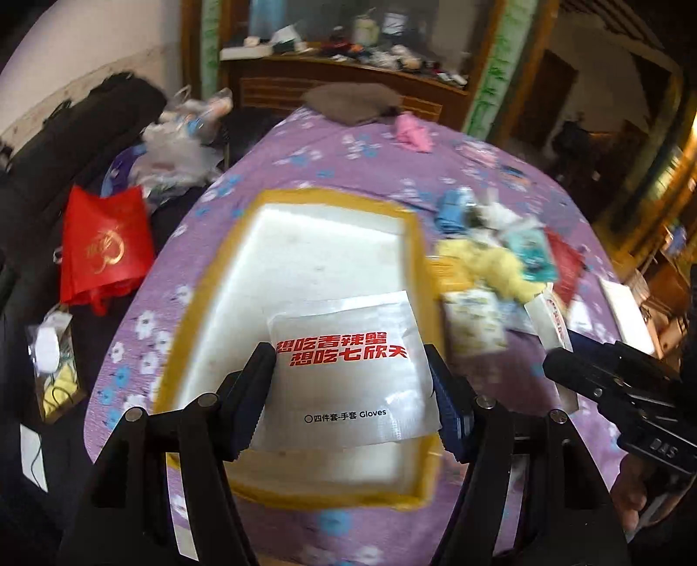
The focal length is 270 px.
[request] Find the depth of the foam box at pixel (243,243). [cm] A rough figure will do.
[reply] Its depth is about 27 cm.
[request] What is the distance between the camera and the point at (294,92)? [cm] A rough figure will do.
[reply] About 99 cm from the camera.
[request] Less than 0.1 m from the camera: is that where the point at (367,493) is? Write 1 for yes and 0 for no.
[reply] 0
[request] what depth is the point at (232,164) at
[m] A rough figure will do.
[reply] Maybe 0.89 m.
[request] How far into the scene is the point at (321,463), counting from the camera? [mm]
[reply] About 163 mm from the camera.
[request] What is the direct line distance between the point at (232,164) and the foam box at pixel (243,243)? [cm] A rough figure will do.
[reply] Just about 81 cm.
